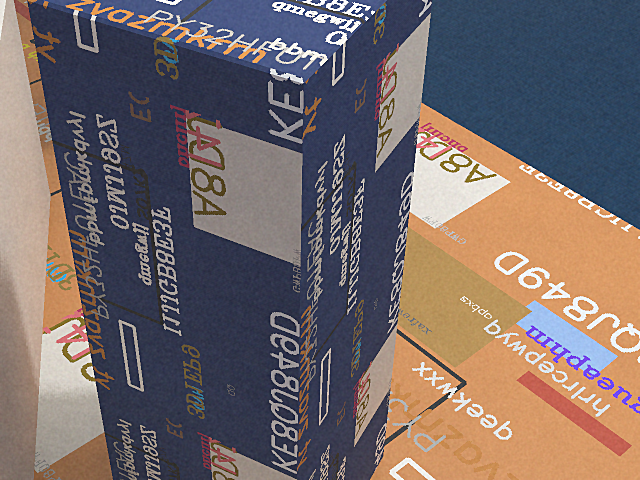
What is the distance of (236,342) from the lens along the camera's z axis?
0.898 feet

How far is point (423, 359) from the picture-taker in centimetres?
43.8

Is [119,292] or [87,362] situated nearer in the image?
[119,292]

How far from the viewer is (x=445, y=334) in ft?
1.476

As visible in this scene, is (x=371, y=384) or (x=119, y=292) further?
(x=371, y=384)

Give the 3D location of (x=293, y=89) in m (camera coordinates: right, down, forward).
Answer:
(-0.006, -0.031, 0.213)

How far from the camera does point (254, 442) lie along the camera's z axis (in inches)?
11.75

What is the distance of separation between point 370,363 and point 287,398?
6.1 centimetres

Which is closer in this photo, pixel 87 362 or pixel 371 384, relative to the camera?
pixel 371 384

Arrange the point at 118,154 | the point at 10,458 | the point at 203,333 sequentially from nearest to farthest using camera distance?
1. the point at 118,154
2. the point at 203,333
3. the point at 10,458

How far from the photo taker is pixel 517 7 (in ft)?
6.720

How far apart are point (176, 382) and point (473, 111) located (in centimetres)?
151.5

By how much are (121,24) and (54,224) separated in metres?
0.290

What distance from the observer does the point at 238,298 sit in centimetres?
26.2

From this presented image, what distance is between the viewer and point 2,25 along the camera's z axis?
0.407m

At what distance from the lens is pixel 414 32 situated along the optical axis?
26.5 centimetres

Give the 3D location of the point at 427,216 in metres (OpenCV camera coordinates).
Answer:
(0.054, -0.012, 0.512)

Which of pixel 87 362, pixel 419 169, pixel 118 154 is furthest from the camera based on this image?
pixel 419 169

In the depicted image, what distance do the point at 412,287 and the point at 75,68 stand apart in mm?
261

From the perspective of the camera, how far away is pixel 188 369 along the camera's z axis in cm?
29.2

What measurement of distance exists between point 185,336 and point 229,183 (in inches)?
2.45

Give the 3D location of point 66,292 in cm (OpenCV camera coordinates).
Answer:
(-11.6, 2.4, 46.4)

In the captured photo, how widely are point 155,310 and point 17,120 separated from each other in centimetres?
17.8
